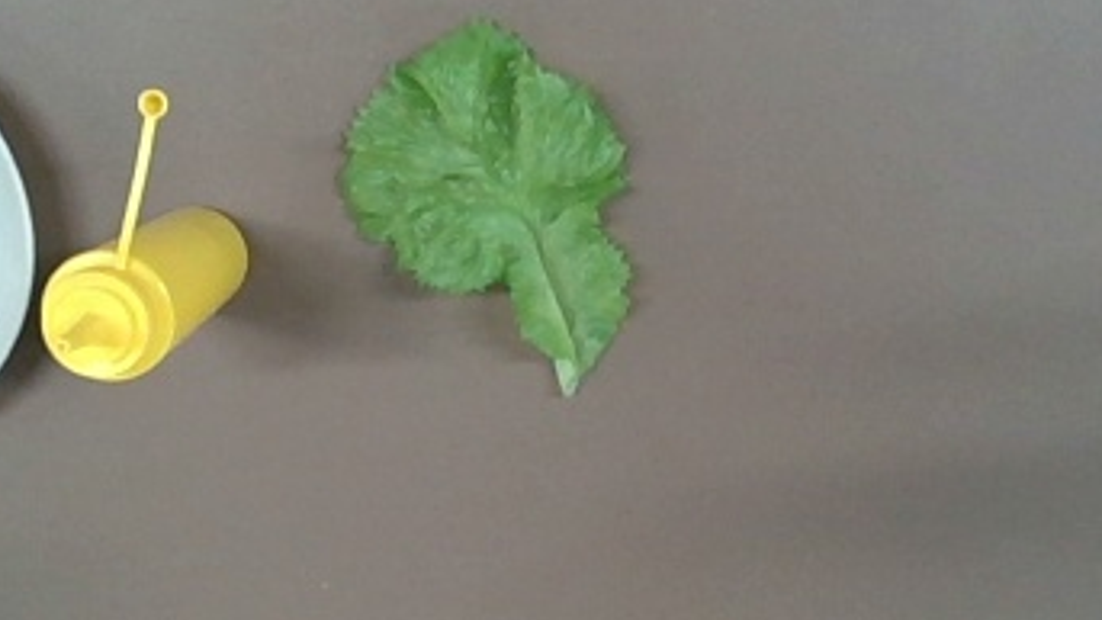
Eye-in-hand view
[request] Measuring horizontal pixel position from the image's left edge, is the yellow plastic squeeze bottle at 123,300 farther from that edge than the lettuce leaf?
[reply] no
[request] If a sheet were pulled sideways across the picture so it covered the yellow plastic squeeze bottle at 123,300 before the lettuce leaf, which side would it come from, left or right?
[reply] left
